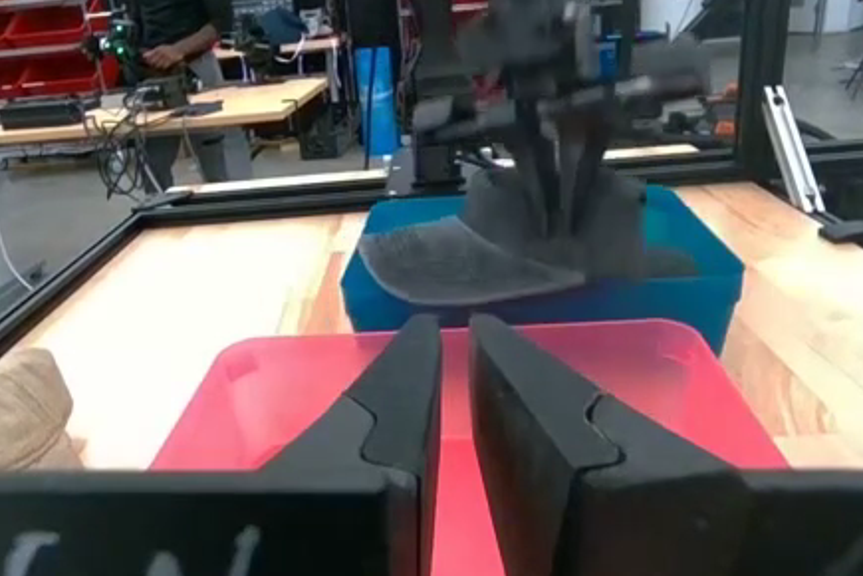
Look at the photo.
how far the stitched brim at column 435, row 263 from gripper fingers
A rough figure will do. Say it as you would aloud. two hundred eighty-seven millimetres
